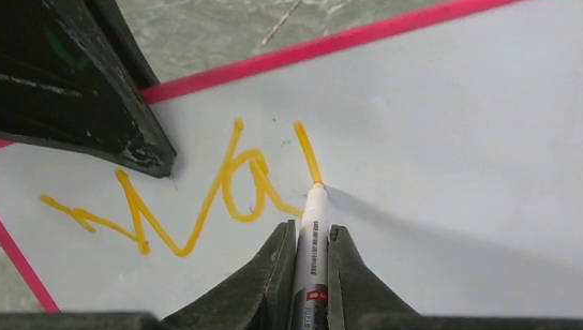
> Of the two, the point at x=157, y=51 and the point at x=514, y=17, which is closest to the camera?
point at x=514, y=17
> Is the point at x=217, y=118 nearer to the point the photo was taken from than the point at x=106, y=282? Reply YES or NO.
YES.
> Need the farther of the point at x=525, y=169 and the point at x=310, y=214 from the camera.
point at x=525, y=169
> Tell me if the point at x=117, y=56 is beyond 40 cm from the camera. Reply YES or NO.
NO.
